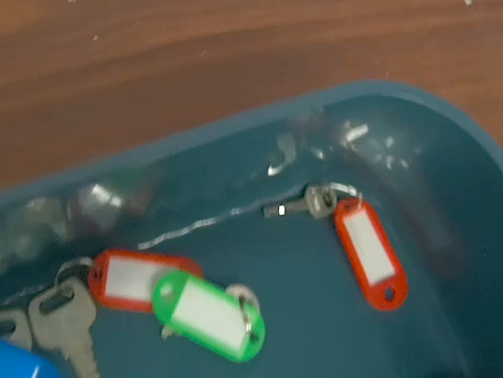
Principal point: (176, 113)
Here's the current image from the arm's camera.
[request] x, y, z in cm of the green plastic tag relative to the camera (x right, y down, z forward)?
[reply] (1.6, 6.2, 19.7)
